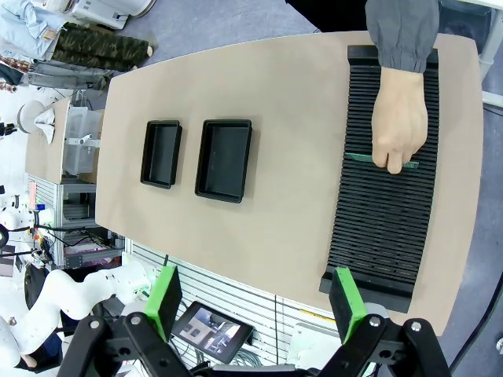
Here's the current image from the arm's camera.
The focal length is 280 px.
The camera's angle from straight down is 31°.
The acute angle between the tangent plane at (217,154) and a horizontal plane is 2°.
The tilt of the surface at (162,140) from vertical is 89°.
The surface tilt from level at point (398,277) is 3°.
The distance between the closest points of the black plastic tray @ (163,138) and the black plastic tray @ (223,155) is 8.5cm.
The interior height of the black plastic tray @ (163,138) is 2.8cm.
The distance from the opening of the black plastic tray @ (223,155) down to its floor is 2.7cm.
